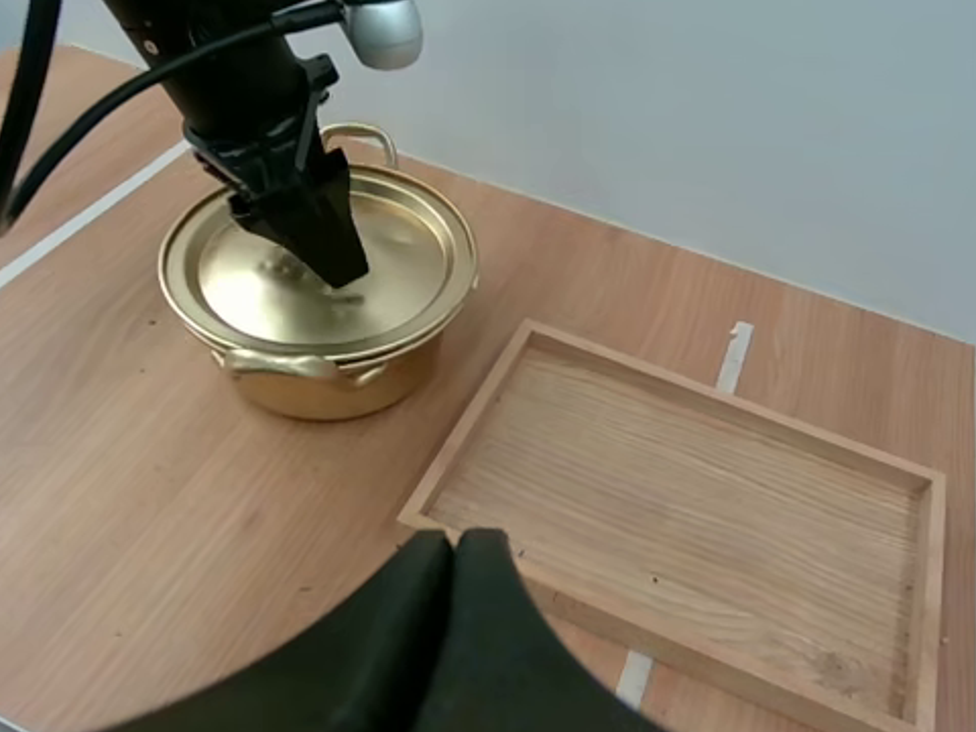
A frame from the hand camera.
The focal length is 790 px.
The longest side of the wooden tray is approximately 0.258 meters.
